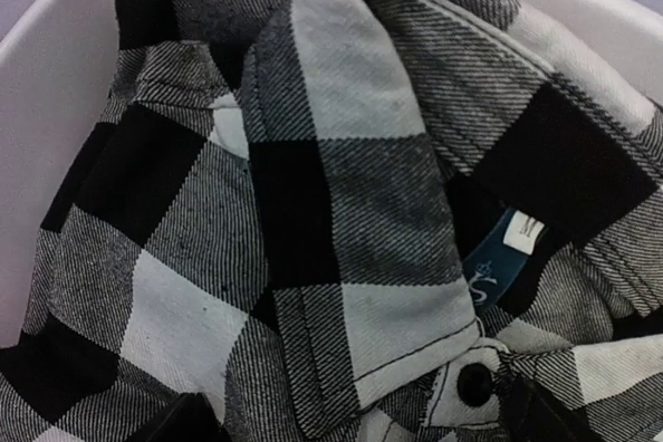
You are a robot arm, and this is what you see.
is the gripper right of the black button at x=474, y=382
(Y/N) N
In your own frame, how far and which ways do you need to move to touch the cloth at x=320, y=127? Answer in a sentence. The end effector reaches the cloth at x=320, y=127 with its fingertips after moving 7 millimetres to the left, 70 millimetres up and 20 millimetres forward.
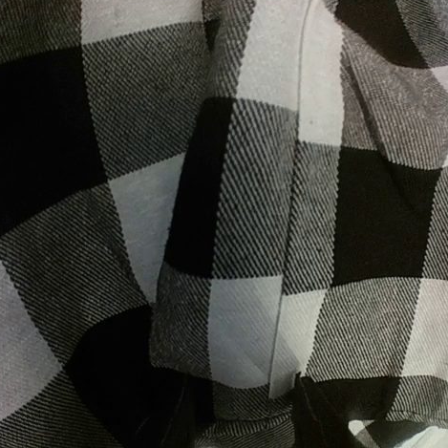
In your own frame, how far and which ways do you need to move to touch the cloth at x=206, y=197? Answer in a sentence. The end effector reaches the cloth at x=206, y=197 with its fingertips after moving 10 millimetres to the left, 59 millimetres up and 15 millimetres forward.
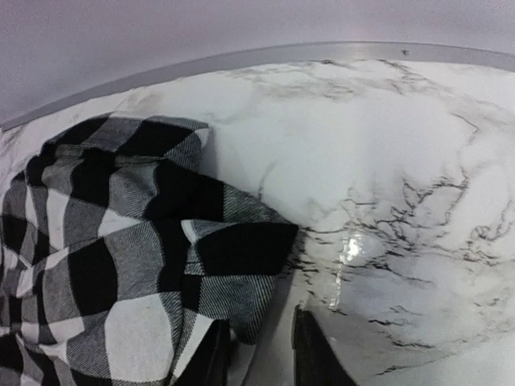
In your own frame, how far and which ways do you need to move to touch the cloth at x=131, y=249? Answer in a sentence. The end effector reaches the cloth at x=131, y=249 with its fingertips after moving 59 millimetres to the left, 7 millimetres up and 39 millimetres forward.
